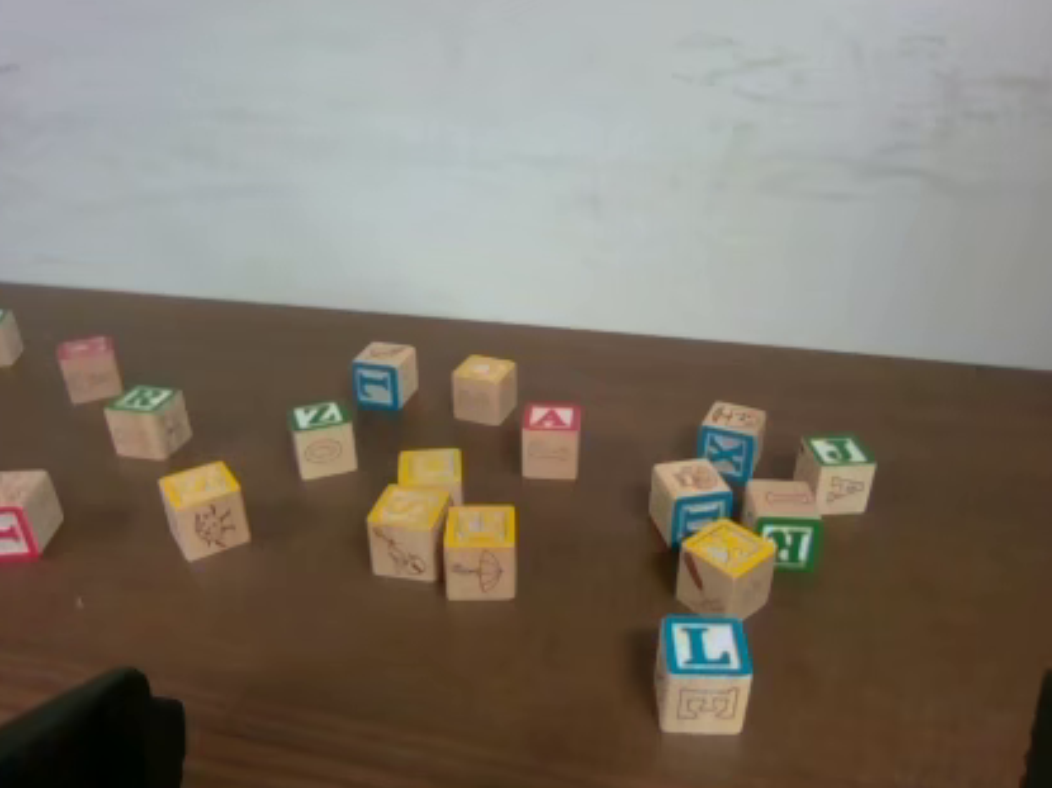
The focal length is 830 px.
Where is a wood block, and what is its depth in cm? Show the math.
Location: (482, 556)
Opposite edges: (480, 508), (480, 599)
Apparent span = 599 - 508 = 91 px
Physical span ≈ 4.0 cm
Depth = focal length × physical span / apparent span = 830 × 4.0 / 91 = 36.5 cm
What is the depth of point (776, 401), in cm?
54.3
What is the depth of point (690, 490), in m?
0.393
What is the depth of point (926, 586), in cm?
38.3
